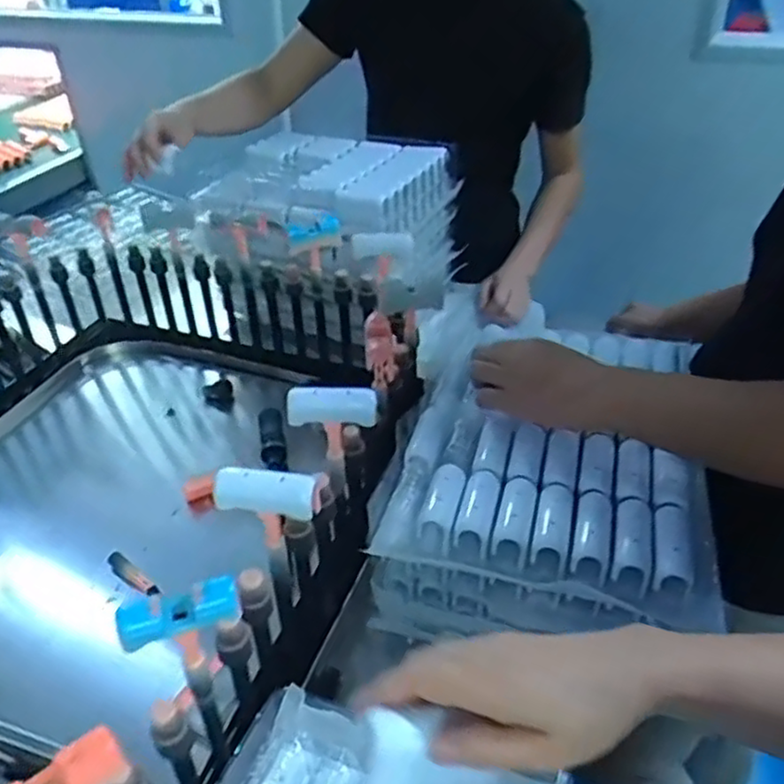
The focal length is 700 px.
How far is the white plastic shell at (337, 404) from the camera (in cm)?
59.9
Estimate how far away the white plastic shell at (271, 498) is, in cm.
51.8
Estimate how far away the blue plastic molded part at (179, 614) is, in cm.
43.7
